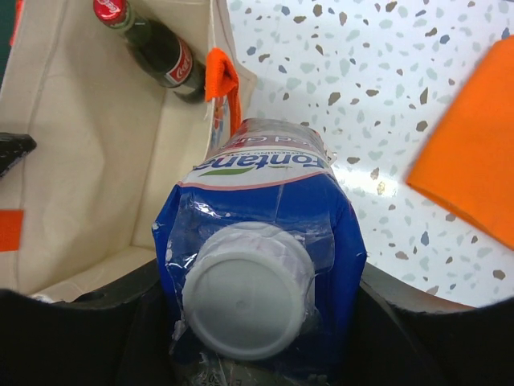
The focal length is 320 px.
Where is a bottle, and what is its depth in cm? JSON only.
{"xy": [157, 50], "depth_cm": 32.8}
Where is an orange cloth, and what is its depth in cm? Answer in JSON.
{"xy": [463, 170], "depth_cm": 45.2}
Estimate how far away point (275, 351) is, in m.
0.075
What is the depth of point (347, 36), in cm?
48.6
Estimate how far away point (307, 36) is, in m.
0.490
